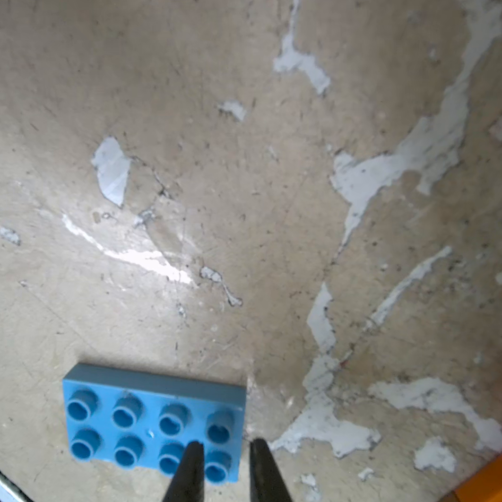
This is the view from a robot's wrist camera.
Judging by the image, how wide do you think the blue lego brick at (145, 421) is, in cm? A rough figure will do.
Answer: 3 centimetres
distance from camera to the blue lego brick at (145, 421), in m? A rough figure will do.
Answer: 0.11 metres
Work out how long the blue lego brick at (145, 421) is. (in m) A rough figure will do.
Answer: 0.06 metres
